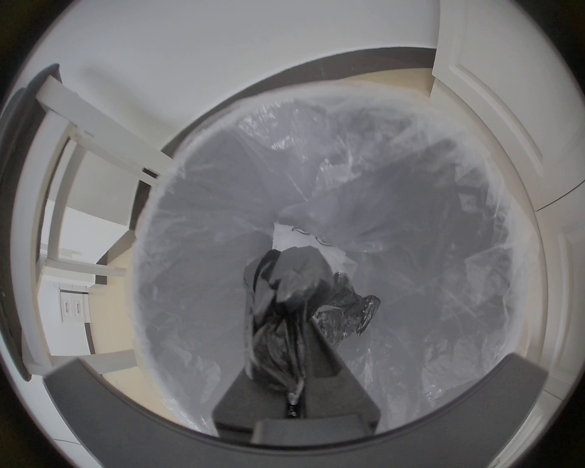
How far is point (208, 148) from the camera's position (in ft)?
0.300

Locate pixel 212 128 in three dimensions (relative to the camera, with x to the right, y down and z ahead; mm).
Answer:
(-51, -68, 83)

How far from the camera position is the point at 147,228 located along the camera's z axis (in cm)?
9.2

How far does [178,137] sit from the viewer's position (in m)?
0.451

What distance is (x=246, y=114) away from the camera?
0.079 m

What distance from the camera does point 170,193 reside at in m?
0.096

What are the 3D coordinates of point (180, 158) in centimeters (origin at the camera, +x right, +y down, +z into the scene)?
(-7.8, -5.3, 8.9)

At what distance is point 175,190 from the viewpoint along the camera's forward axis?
0.321 feet

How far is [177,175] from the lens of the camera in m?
0.093

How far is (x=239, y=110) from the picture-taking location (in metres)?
0.078

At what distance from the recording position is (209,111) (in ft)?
1.326
